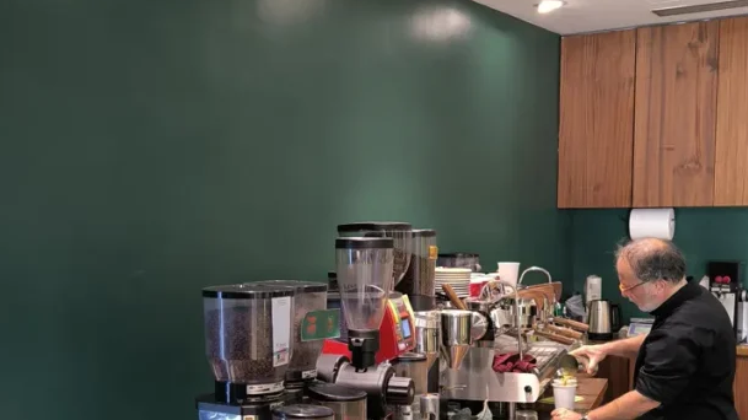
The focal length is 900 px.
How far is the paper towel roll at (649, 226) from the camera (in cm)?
564.1
